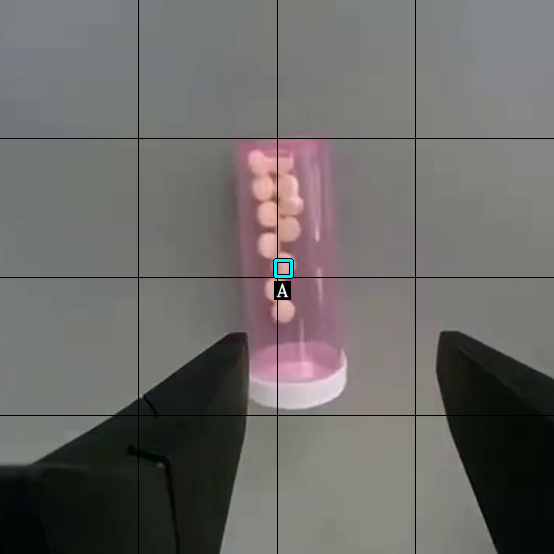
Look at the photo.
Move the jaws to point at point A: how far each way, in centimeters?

left by 1.7 centimetres, up by 1.5 centimetres

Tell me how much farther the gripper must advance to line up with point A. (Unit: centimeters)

1.8 centimetres

